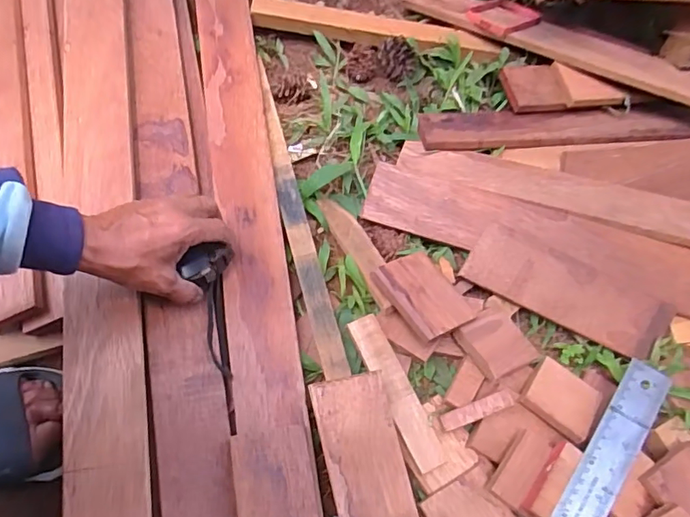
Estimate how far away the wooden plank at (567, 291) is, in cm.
50.1
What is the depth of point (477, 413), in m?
0.45
